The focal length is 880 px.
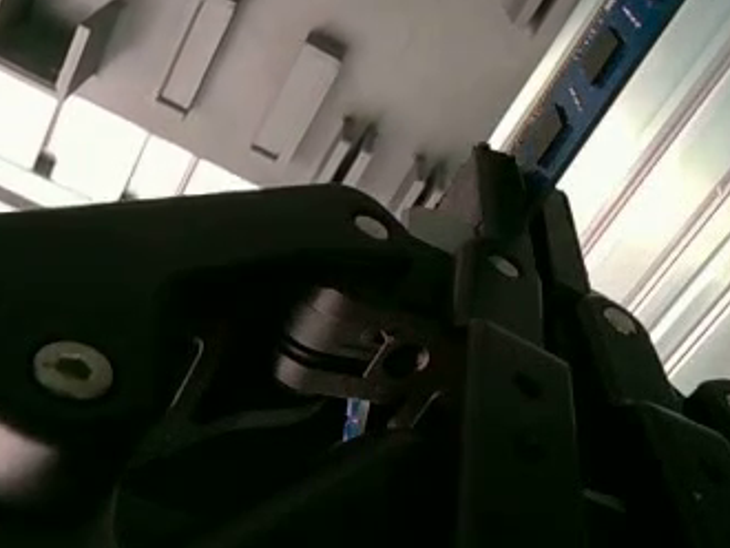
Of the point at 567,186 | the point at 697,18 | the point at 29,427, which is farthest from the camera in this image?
the point at 567,186

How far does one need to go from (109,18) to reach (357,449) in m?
0.32

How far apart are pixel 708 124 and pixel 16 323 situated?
0.36 metres

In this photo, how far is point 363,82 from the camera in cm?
37.6

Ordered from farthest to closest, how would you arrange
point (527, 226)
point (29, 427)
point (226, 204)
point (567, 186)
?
point (567, 186) → point (527, 226) → point (226, 204) → point (29, 427)

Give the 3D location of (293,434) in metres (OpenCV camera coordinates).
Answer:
(-0.008, 0.019, 0.103)

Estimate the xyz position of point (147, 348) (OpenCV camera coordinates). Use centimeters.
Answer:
(-1.9, 0.7, 8.0)

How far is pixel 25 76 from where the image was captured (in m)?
0.35

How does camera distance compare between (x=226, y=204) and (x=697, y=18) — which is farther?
(x=697, y=18)

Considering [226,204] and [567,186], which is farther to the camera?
[567,186]

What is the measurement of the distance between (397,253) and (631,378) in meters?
0.04

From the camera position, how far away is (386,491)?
0.08 metres

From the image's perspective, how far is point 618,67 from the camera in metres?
0.15

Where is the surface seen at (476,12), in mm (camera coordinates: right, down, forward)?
(46, -108, 358)

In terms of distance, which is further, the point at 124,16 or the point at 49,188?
the point at 49,188

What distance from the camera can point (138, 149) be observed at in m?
0.41

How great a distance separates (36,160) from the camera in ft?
1.36

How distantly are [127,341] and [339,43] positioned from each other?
0.31 m

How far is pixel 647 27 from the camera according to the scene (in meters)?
0.15

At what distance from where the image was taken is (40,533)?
2.84 inches

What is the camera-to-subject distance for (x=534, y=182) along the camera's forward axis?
154mm

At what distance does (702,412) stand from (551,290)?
2.8 cm

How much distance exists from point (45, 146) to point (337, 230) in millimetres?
337
